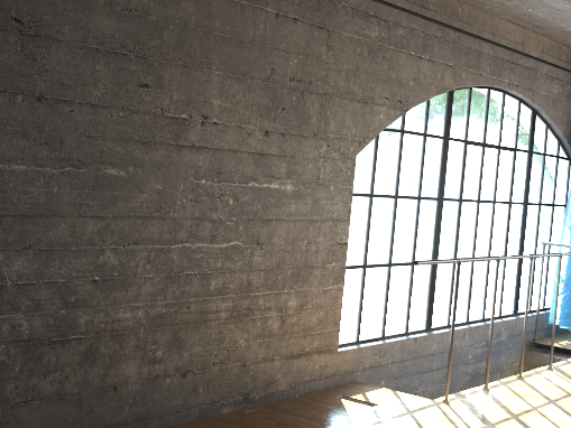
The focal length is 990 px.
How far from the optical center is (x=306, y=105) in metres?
5.39

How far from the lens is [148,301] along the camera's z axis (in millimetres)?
4553

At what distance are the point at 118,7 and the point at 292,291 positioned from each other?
1.98 meters

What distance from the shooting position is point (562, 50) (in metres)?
8.34

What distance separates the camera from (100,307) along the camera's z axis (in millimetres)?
4310

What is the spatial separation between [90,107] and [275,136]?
1.31 meters

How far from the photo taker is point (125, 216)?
437 cm

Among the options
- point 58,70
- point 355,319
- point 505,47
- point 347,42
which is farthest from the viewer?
point 355,319

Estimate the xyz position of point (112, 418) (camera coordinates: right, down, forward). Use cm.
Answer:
(-76, 90, 445)

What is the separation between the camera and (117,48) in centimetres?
421

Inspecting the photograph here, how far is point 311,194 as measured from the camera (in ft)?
18.1

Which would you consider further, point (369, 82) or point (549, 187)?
point (549, 187)

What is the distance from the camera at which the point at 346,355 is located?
600cm

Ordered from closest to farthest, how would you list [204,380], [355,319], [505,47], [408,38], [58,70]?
[58,70] < [204,380] < [408,38] < [505,47] < [355,319]

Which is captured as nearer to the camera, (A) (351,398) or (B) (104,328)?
(B) (104,328)

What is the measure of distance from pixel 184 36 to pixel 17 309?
1464 mm

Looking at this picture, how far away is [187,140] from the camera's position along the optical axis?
464 cm

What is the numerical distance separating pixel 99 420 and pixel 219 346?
0.82m

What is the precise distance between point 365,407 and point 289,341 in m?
0.55

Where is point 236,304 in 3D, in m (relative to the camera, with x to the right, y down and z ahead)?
(-0.25, 0.46, 5.08)

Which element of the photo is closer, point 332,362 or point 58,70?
point 58,70

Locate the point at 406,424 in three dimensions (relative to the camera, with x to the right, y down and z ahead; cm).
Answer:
(63, 109, 522)

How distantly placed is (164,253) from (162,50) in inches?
36.7
